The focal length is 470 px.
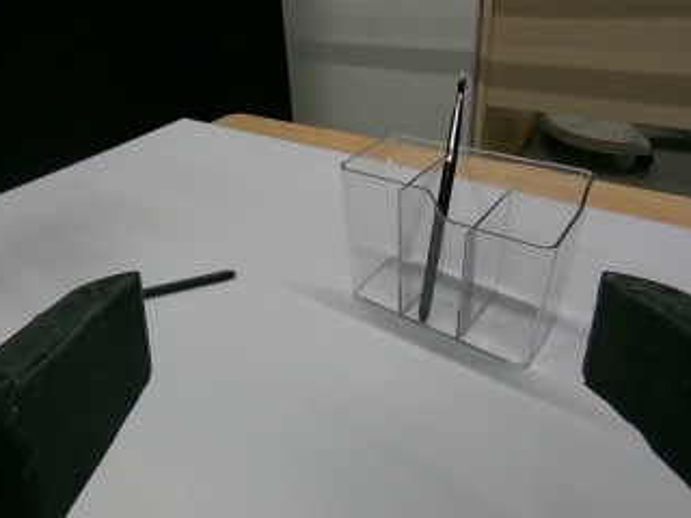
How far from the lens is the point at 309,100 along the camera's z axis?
1.83m

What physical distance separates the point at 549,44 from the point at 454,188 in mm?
1244

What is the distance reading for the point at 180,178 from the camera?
1.736ft

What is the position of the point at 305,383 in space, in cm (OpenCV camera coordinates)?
(-2.4, 7.3, 27.6)

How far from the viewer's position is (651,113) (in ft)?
4.14

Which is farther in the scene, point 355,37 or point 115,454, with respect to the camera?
point 355,37

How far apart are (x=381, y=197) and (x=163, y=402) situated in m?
0.17

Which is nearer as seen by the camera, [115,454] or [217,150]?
[115,454]

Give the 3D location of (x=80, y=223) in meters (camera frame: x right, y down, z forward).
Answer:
(-0.266, -0.036, 0.457)

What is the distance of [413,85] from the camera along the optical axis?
1.57 m

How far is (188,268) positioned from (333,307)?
0.435ft

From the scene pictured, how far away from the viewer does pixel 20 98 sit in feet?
3.60

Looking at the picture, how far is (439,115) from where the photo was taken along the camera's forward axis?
157.4 centimetres

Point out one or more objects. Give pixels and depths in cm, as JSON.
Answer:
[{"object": "holder", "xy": [461, 249], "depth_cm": 25.4}]

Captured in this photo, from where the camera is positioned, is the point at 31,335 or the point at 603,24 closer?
the point at 31,335

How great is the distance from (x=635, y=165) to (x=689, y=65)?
642 mm

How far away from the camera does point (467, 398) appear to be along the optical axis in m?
0.26

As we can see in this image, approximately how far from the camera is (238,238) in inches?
16.26
